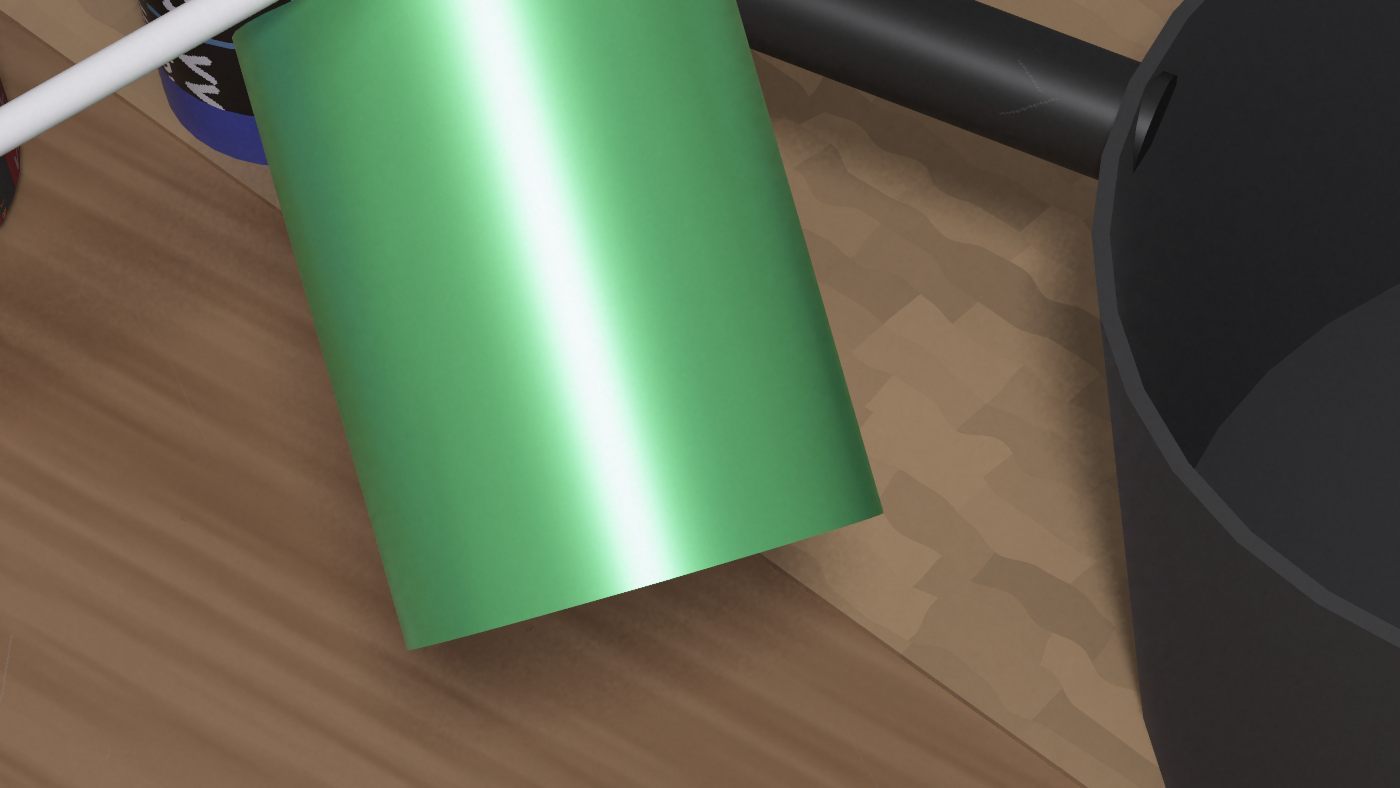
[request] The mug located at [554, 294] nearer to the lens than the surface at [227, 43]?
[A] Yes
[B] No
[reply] [A]
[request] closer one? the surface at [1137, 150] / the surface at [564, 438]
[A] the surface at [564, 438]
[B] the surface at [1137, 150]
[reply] [A]
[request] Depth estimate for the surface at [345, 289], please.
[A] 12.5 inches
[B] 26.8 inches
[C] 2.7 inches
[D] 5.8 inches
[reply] [B]
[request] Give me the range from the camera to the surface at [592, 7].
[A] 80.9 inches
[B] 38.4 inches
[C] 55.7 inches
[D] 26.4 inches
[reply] [D]
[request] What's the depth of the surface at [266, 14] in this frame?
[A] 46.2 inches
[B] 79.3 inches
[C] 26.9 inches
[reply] [C]
